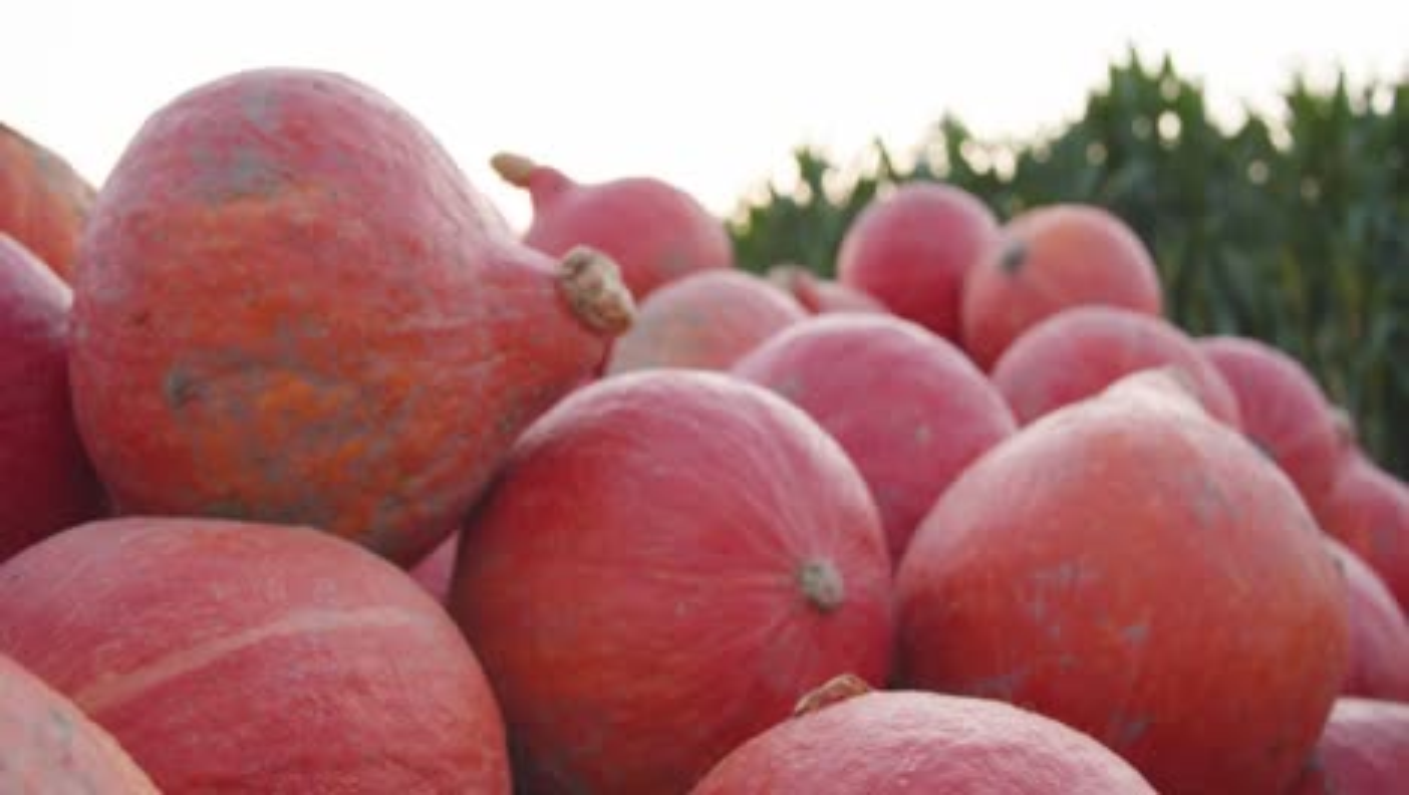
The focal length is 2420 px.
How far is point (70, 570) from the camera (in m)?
0.799
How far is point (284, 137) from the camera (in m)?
0.872
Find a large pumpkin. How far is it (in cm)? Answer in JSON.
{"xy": [314, 317], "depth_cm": 85.5}
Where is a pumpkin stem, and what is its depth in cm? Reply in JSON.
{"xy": [594, 290], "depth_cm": 93.1}
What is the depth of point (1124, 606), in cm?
94.3
